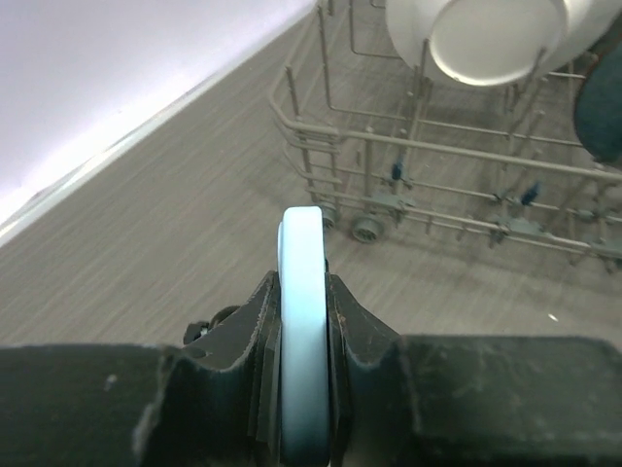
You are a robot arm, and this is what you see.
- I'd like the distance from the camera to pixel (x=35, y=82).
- 16.6 inches
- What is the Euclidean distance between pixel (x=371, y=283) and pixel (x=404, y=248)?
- 2.1 inches
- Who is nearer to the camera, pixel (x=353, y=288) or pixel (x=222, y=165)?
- Pixel (x=353, y=288)
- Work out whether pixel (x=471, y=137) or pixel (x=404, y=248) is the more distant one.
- Pixel (x=471, y=137)
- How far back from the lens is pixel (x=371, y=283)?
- 15.0 inches
